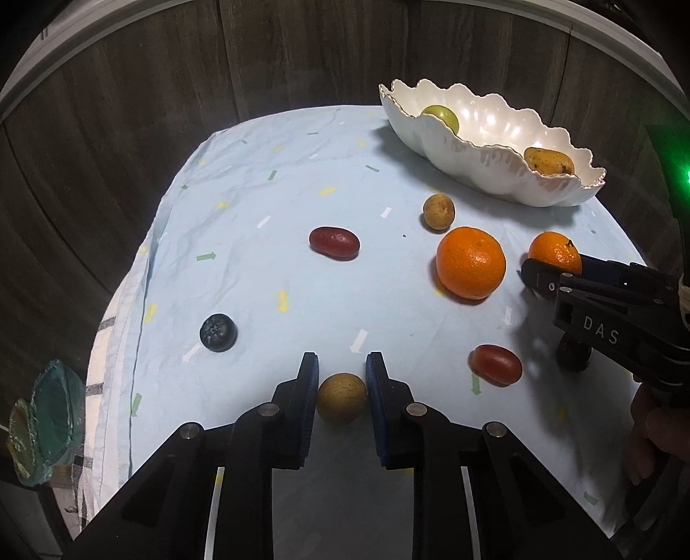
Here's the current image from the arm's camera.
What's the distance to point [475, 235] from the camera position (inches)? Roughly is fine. 6 in
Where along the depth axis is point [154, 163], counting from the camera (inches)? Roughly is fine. 13 in
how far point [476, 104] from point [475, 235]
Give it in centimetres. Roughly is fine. 33 cm
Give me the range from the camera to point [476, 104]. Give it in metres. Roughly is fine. 0.29 m
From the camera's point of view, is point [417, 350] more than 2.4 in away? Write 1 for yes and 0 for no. 1
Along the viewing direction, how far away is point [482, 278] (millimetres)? 134 mm
